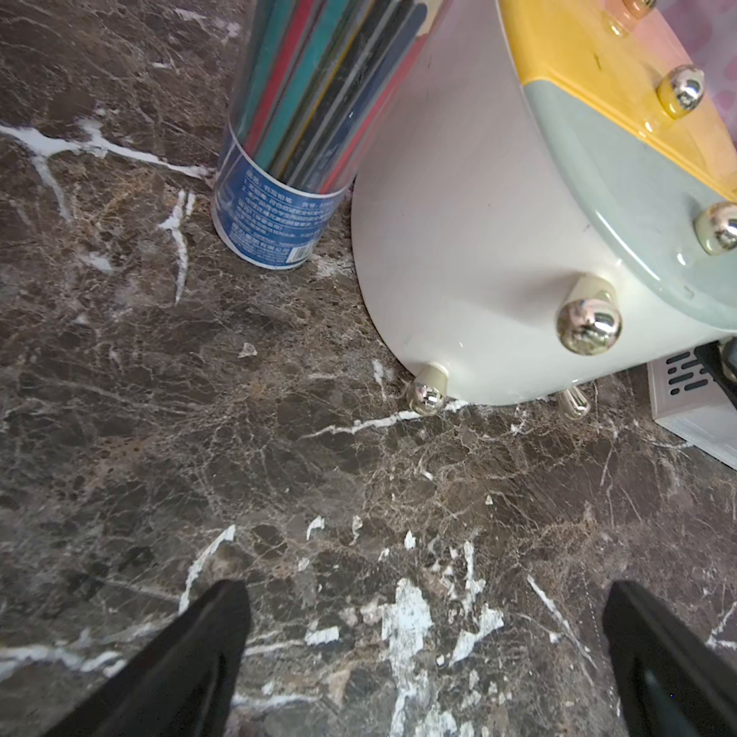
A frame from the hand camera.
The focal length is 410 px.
Would a small rightward step of the gripper, as seen by the wrist camera, shrink its side-to-side gap to the knob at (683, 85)? Yes.
To blur out the knob for privacy, which half of the image should I blur, right or left? Right.
